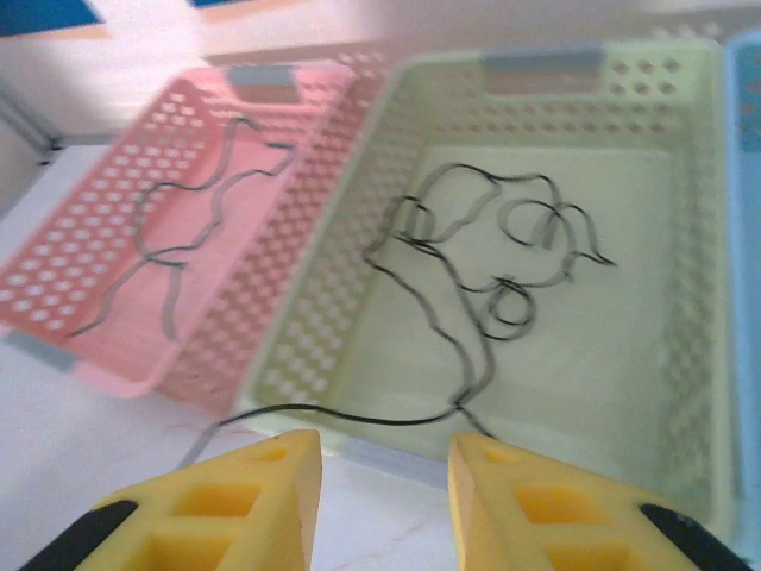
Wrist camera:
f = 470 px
Q: Which image direction, right or left, takes a centred tool toward the blue basket at (743, 50)?
A: right
Q: The pale green perforated plastic basket at (616, 386) sits toward which compass direction, east or west, if this photo was taken with the camera level and looking south?
A: west
